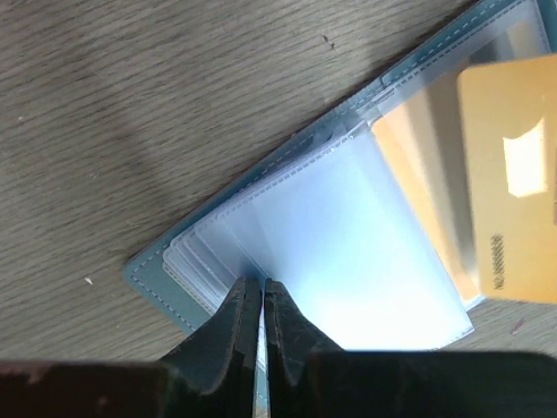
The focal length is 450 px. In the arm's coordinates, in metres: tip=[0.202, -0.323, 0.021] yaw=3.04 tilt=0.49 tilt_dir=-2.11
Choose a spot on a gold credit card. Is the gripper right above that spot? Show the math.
Gold credit card: at (546, 120)
Where the gripper would land: (254, 275)
Gap right in the picture ~ 0.069 m
Gap up in the picture ~ 0.058 m
Picture right, in the arm's axes = (cos(yaw), sin(yaw)) = (cos(3.04), sin(3.04)) = (-0.995, 0.101)
Picture up, in the arm's axes = (-sin(yaw), cos(yaw)) = (-0.101, -0.995)
Move = gap right * picture right + gap up * picture up = 0.069 * (-0.995, 0.101) + 0.058 * (-0.101, -0.995) = (-0.075, -0.051) m
Target = tip + move = (0.202, -0.323) + (-0.075, -0.051) = (0.127, -0.374) m
Length of the move = sqrt((-0.075)**2 + (-0.051)**2) = 0.091 m
Lined up (within 0.02 m)? 0.091 >= 0.02, so no
